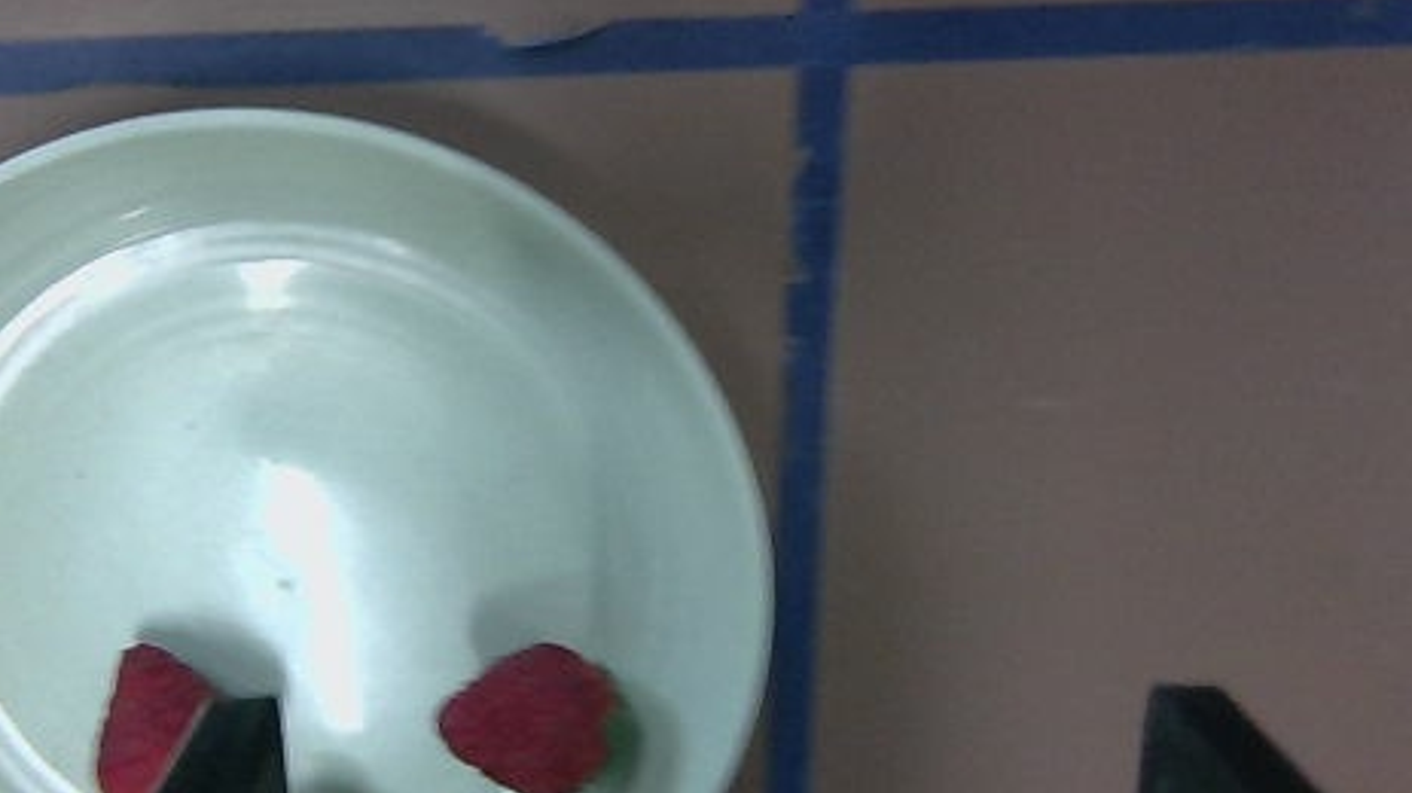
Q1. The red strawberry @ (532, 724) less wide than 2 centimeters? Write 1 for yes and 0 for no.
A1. 0

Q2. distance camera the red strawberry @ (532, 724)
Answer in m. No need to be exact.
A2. 0.28

